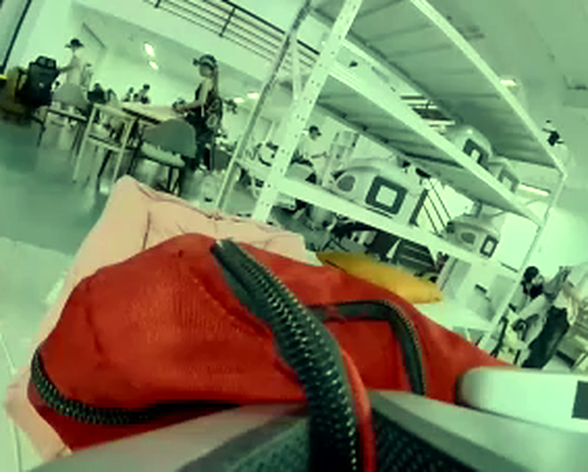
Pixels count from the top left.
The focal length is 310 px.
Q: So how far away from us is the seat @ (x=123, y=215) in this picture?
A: I'd say 2.7 ft.
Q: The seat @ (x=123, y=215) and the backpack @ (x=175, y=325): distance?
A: Straight line: 2.8 ft.
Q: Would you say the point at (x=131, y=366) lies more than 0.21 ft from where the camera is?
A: Yes
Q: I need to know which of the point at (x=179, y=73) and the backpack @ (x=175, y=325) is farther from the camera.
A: I'd go with the point at (x=179, y=73).
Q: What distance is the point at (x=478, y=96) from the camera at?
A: I'd say 4.7 ft.
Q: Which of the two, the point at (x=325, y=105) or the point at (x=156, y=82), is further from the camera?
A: The farther one is the point at (x=156, y=82).
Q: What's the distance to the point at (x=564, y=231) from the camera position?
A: Roughly 12.3 ft.
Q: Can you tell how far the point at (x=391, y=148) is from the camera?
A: It's 5.7 ft away.
